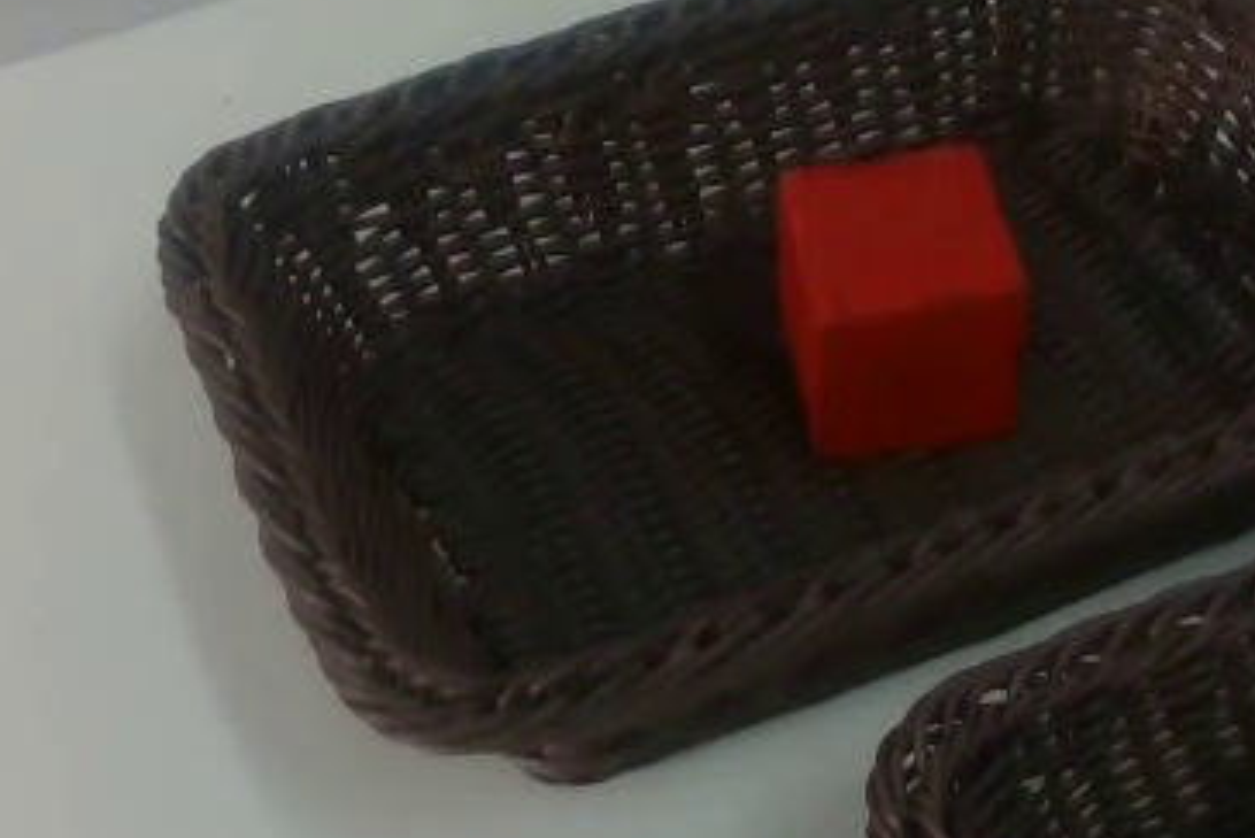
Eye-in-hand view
If you moved each item into the custom-cut foam slot meant for the other, which would drop in easily, the red cube located at x=905, y=301 or the basket located at x=477, y=308?
(A) the red cube (B) the basket
A
Hit the red cube located at x=905, y=301 from its left side, as seen in the image: would it move toward the picture's middle?
(A) no (B) yes
A
If the length of the basket located at x=477, y=308 is found by multiplying the length of the red cube located at x=905, y=301 by some factor, would a factor smaller than 1 be wrong?
(A) yes (B) no
A
